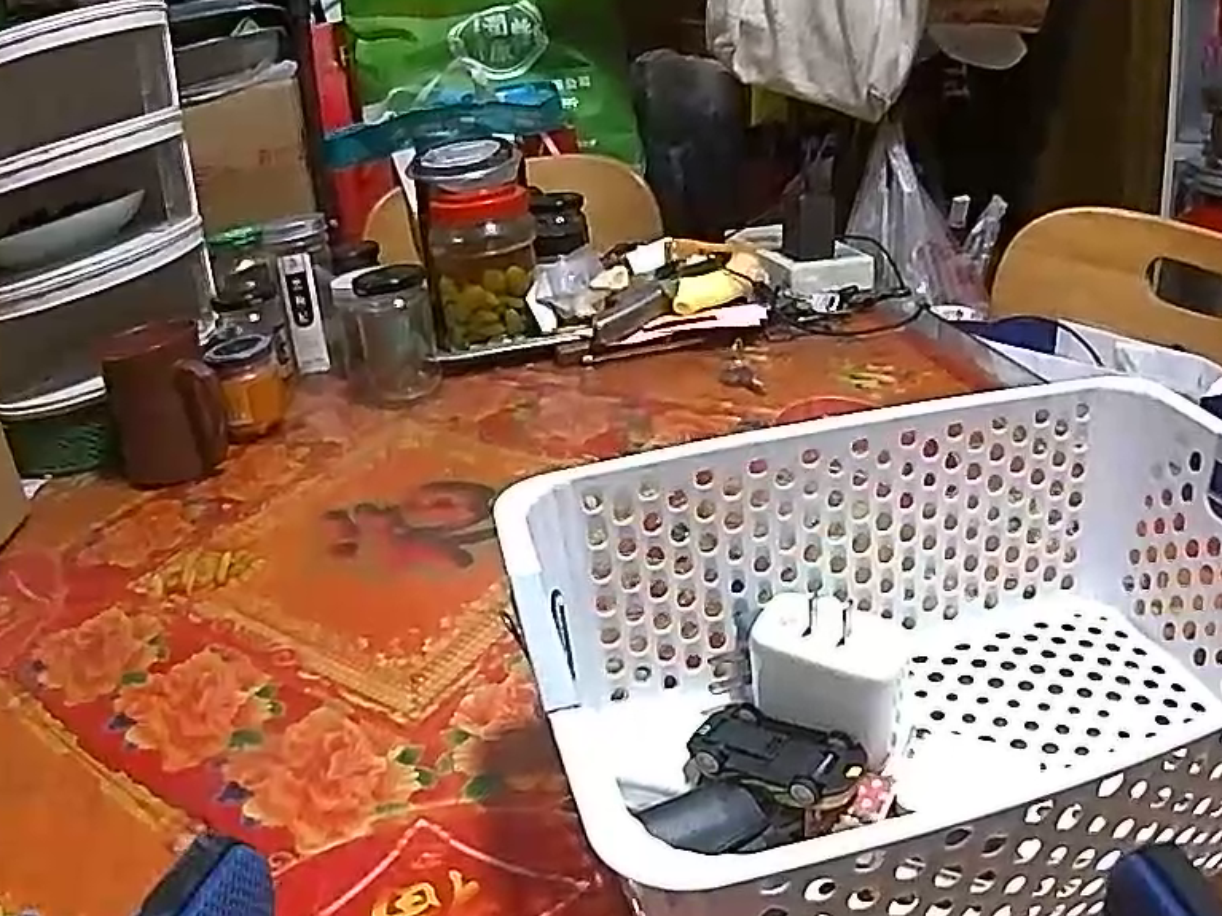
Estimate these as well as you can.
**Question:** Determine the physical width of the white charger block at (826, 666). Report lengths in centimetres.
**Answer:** 5.6 cm.

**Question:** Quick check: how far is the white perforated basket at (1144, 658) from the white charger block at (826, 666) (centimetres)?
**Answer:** 19.5 cm.

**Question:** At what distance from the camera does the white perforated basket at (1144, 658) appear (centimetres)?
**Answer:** 42.4 cm.

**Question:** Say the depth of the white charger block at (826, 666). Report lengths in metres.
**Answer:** 0.328 m.

